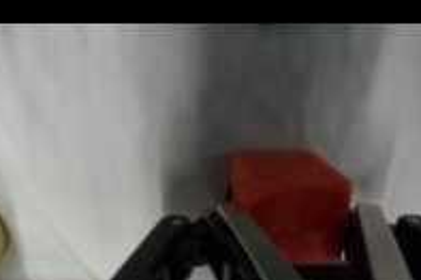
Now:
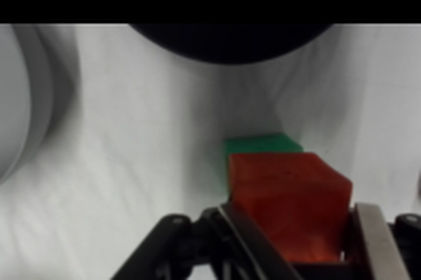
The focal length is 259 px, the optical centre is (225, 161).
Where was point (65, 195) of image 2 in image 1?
out of view
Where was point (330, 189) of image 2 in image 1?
on the gripper
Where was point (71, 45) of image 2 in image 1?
out of view
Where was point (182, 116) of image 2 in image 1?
out of view
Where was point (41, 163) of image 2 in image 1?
out of view
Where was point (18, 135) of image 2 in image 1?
out of view
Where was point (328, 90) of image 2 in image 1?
out of view
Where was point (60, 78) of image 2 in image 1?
out of view
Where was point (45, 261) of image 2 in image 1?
out of view
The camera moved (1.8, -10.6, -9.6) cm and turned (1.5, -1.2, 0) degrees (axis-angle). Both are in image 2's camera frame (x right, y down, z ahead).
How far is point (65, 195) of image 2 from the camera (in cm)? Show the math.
Match in image 1: out of view, so can't triangulate
Depth ~ 23.4 cm
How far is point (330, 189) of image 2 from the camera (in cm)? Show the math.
Match in image 1: it moves with the camera, so can't triangulate
Depth ~ 11.4 cm
